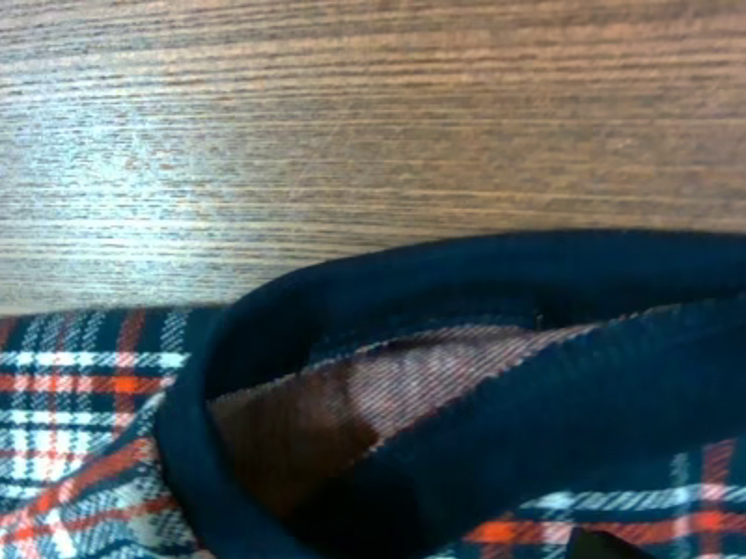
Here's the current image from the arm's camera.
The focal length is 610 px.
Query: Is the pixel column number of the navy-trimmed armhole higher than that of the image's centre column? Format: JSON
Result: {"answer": "yes"}
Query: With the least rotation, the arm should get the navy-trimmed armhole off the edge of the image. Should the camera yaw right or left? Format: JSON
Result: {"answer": "left"}
